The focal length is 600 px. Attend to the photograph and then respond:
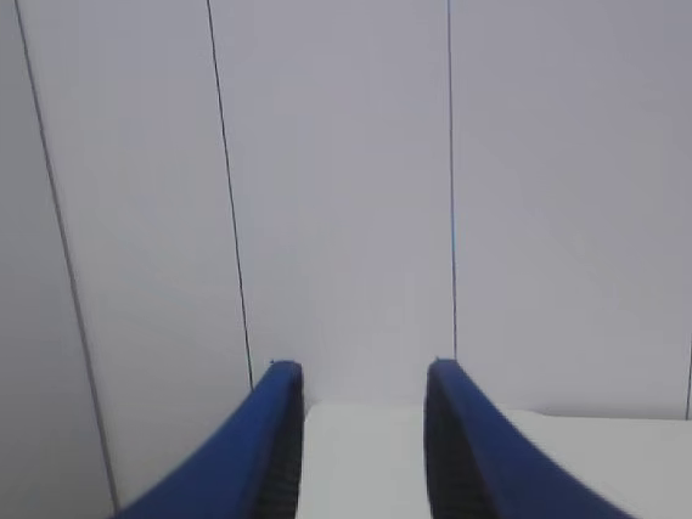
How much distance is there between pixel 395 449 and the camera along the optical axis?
3.134 feet

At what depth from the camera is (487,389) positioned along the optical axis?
1.03 meters

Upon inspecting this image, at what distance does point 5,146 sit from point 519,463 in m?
1.15

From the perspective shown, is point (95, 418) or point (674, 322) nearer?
point (674, 322)

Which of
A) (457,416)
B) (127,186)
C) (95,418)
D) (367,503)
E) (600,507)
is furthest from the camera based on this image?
(95,418)

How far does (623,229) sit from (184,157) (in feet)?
2.42

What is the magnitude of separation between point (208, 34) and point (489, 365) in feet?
2.41

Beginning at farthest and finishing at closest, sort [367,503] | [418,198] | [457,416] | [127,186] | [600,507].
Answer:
[127,186], [418,198], [367,503], [457,416], [600,507]

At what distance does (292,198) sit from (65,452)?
0.68 m

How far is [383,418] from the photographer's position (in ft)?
3.44

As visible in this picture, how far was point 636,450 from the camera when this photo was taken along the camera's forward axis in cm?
91.2

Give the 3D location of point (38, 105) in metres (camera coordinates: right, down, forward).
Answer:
(-0.558, -0.281, 1.096)

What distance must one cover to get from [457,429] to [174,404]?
3.896ft

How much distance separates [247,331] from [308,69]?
47.6cm

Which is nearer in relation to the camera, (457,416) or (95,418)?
(457,416)

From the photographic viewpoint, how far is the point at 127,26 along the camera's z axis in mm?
1033

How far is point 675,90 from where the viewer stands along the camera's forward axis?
0.85 metres

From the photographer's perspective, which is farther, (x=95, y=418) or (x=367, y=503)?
(x=95, y=418)

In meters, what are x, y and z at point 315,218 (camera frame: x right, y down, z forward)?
(-0.051, -0.070, 1.004)

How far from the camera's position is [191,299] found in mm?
1119

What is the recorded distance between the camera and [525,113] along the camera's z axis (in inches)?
35.37

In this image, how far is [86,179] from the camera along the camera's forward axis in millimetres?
1114

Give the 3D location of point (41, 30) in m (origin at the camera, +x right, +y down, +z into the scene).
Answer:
(-0.533, -0.402, 1.057)
